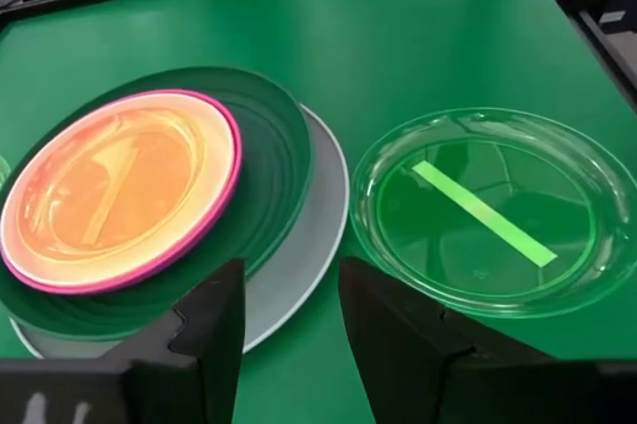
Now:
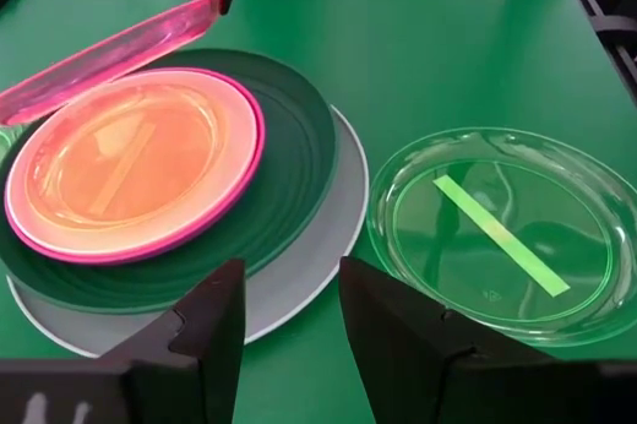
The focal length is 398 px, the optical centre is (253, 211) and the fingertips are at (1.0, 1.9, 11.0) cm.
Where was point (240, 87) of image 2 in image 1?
[214, 102]
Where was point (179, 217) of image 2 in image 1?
[167, 236]
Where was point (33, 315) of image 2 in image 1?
[39, 351]
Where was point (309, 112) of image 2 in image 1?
[283, 117]
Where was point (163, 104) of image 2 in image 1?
[141, 129]
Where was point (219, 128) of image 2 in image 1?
[197, 144]
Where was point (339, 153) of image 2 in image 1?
[316, 154]
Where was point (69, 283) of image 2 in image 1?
[70, 315]
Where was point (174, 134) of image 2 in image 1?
[156, 156]
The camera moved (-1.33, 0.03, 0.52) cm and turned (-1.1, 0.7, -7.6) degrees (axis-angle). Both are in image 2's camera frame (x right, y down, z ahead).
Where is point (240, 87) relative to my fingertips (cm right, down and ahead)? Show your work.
In image 1: (214, 102)
Lens distortion: small
With the camera's turn undone = (214, 102) rotated by (1.1, -0.7, 7.6) degrees = (224, 89)
Parallax in x = 224 − 240 = -16 px
Pixels from centre = 224 − 253 = -29 px
Depth = (focal length × move right − pixels from centre × move ahead) ÷ parallax = (398 × (-1.33) − (-29) × 0.52) ÷ (-16) = (-529.34 − (-15.08)) ÷ (-16) = -514.26 ÷ (-16) = 32.1 cm
Right of the camera = (x − centre x) × depth ÷ focal length = (240 − 253) × 32.1 ÷ 398 = -1.0 cm
Down from the camera = (y − centre y) × depth ÷ focal length = (87 − 211) × 32.1 ÷ 398 = -10.0 cm
From the fingertips = (right, down, depth) − fingertips = (-1.0, -10.0, 32.1) − (1.0, 1.9, 11.0) = (-2.0, -11.9, 21.1) cm
Would the fingertips close on that exact spot? no
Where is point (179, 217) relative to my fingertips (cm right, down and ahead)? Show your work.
In image 1: (167, 236)
Lens distortion: small
With the camera's turn undone = (167, 236) rotated by (1.1, -0.7, 7.6) degrees = (160, 216)
Parallax in x = 160 − 179 = -19 px
Pixels from centre = 160 − 253 = -93 px
Depth = (focal length × move right − pixels from centre × move ahead) ÷ parallax = (398 × (-1.33) − (-93) × 0.52) ÷ (-19) = (-529.34 − (-48.36)) ÷ (-19) = -480.98 ÷ (-19) = 25.3 cm
Right of the camera = (x − centre x) × depth ÷ focal length = (179 − 253) × 25.3 ÷ 398 = -4.7 cm
Down from the camera = (y − centre y) × depth ÷ focal length = (217 − 211) × 25.3 ÷ 398 = 0.4 cm
From the fingertips = (right, down, depth) − fingertips = (-4.7, 0.4, 25.3) − (1.0, 1.9, 11.0) = (-5.7, -1.5, 14.3) cm
Would the fingertips close on that exact spot? no
